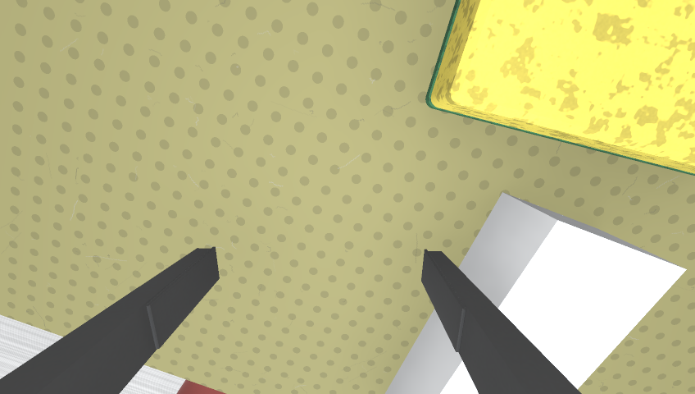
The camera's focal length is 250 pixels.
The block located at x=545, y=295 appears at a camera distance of 81 mm.
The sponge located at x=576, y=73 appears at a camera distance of 62 mm.
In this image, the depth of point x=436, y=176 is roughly 100 mm.
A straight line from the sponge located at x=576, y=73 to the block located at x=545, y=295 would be 65 mm long.
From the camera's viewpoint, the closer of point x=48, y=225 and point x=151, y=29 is point x=151, y=29.
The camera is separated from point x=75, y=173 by 106 mm.
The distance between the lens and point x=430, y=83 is 88 mm.
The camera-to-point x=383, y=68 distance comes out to 90 mm.
